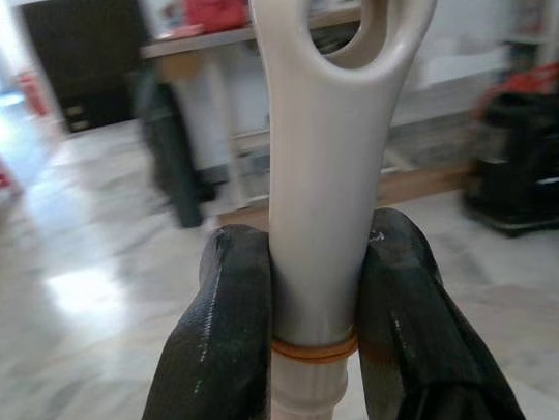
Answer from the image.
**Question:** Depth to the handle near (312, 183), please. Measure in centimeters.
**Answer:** Around 7.4 cm.

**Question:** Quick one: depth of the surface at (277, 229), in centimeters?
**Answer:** Around 8.1 cm.

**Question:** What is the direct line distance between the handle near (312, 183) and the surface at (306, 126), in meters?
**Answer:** Around 0.010 m.

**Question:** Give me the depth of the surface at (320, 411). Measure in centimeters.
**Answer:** Around 10.6 cm.

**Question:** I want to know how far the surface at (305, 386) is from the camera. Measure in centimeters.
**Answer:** Around 9.6 cm.

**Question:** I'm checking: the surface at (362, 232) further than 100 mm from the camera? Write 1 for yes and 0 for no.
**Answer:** 0

